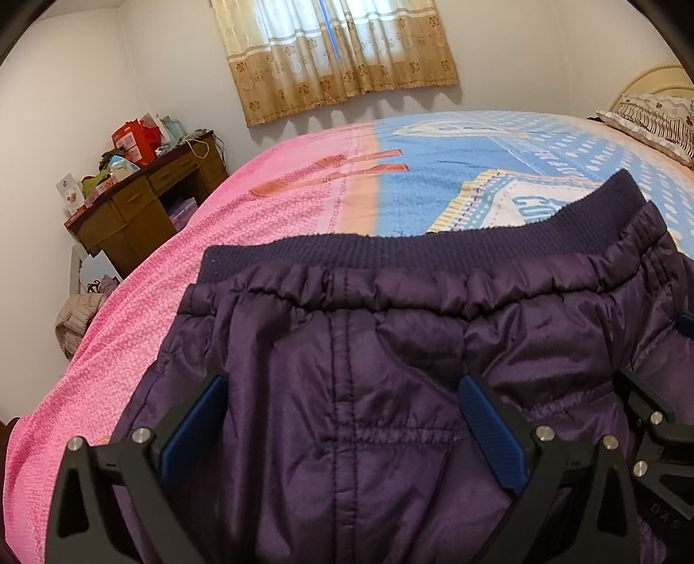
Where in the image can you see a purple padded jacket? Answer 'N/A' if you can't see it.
(358, 373)
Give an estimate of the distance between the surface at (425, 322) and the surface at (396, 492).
Straight line: 7.2cm.
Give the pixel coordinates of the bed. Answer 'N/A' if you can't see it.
(268, 216)
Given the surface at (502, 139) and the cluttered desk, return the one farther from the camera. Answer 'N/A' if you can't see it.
It would be the cluttered desk.
